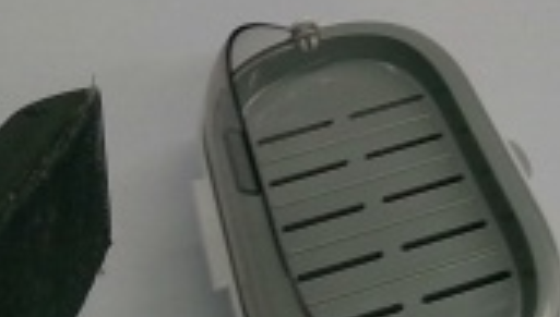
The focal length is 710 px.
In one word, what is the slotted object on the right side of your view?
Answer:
Tray
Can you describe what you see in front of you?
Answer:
A grey oval tray with raised sides and rows of dark slots in its base sits on a plain pale surface, with a thin dark cord or wire along one side. At the left edge is part of a dark, angular object with a rough-looking surface.
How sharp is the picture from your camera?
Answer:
Slightly blurry, low resolution
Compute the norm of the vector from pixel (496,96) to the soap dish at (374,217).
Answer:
11.4 cm
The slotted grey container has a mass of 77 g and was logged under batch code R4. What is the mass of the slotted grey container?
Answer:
77 g
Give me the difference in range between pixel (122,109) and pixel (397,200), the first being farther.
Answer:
5.1 cm
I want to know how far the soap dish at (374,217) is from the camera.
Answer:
21.7 cm
